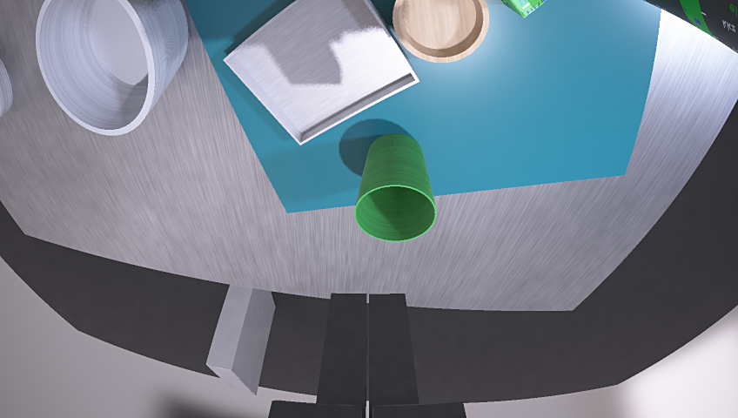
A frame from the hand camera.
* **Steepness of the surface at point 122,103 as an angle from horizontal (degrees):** 80
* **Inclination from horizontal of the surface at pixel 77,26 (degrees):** 79
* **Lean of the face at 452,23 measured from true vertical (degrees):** 90
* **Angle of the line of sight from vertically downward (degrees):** 46
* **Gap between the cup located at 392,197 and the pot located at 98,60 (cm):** 14
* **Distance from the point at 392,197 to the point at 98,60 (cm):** 26
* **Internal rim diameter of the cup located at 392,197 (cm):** 5
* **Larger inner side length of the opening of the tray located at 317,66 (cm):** 9
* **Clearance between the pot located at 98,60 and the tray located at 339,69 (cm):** 3
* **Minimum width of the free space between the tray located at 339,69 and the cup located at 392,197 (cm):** 3
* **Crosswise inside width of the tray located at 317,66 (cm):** 8
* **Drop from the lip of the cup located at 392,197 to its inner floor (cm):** 6
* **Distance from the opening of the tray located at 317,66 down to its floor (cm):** 1
